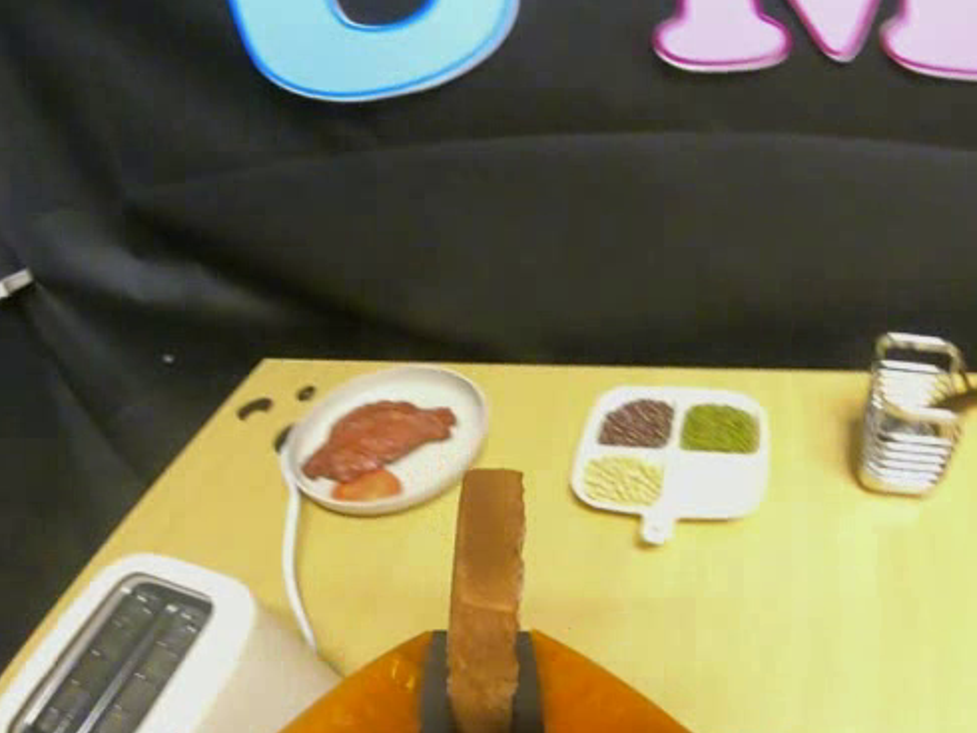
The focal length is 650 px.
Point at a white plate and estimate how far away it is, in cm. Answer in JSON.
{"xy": [423, 385], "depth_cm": 69.1}
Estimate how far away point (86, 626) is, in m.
0.273
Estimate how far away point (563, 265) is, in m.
0.661
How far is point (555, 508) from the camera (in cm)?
52.1
